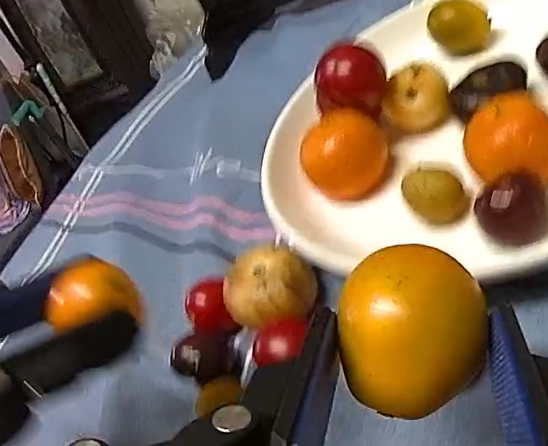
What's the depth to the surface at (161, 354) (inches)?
roughly 11.4 in
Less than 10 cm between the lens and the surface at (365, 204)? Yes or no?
no
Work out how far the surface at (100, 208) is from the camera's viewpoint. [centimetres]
roughly 46.7 cm
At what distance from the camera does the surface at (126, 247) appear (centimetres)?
roughly 38.9 cm
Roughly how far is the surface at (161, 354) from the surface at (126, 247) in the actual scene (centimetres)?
roughly 12.4 cm
